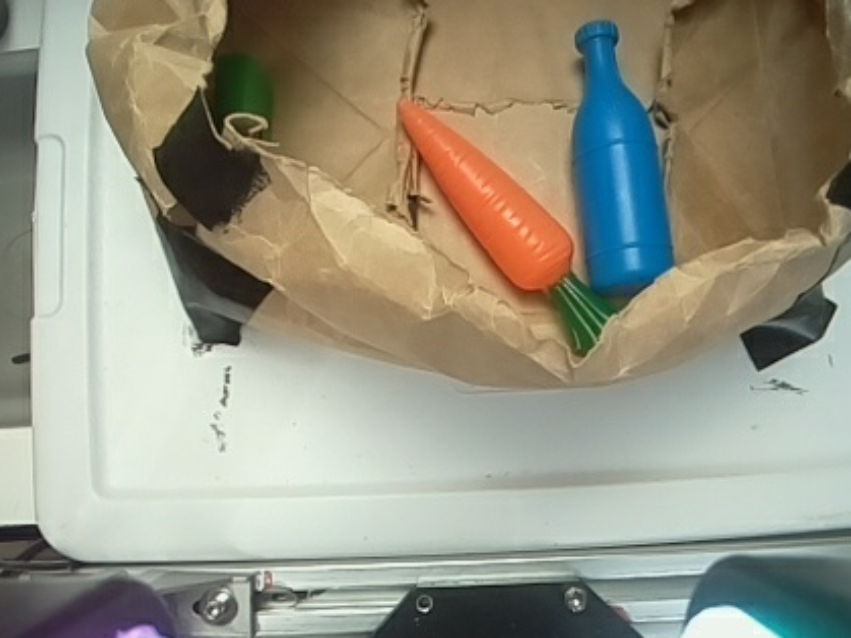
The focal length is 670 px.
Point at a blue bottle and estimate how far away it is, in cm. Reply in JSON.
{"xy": [614, 141], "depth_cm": 25.3}
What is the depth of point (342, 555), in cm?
27.9
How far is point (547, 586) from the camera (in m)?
0.258
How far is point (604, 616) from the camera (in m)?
0.252
